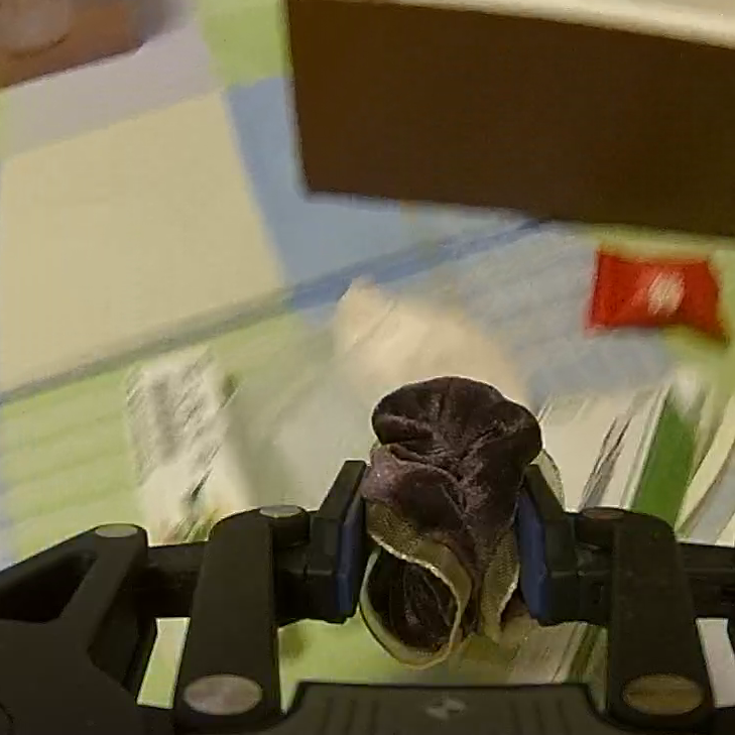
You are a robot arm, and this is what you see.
If both sat the same distance from one lamp, which of the open brown box at pixel (625, 153) or the red packet at pixel (655, 292) would cast the larger shadow? Format: JSON
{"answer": "the open brown box"}

In a depth map coloured red for near and blue for far, would the red packet at pixel (655, 292) be redder than the dark velvet scrunchie? Format: JSON
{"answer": "no"}

A case fits the open brown box at pixel (625, 153) snugly. Would there be room to spare if the red packet at pixel (655, 292) were put in it instead? Format: JSON
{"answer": "yes"}

Reading the picture downward from its upper edge, which comes last, the dark velvet scrunchie or the red packet at pixel (655, 292)? Format: JSON
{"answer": "the dark velvet scrunchie"}

If the red packet at pixel (655, 292) is going to bump into the dark velvet scrunchie by moving sideways, it has to move which way in the picture, left or right? Format: JSON
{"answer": "left"}

A mislabeled point sits on the dark velvet scrunchie although it was supposed to mark the red packet at pixel (655, 292). Is the mistake an offset to the right or left? Format: JSON
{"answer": "left"}

